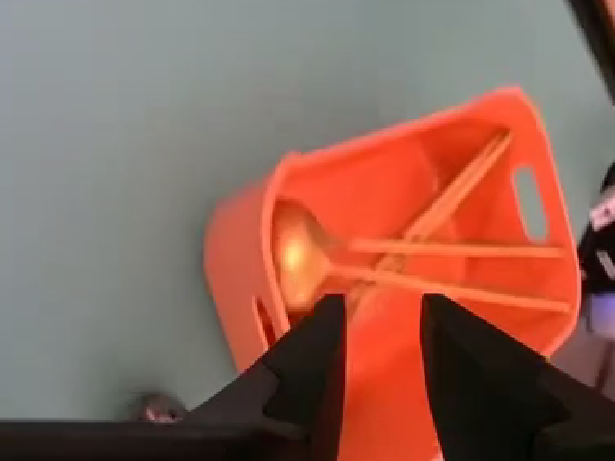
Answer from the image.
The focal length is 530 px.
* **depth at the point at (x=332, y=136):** 31.7 centimetres.
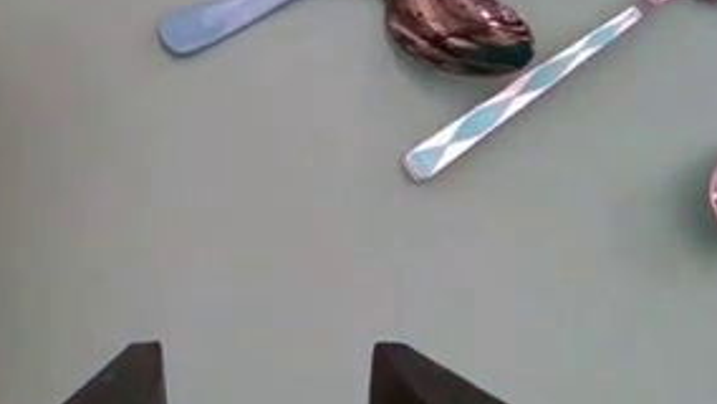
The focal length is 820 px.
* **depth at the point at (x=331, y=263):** 28.0 centimetres.
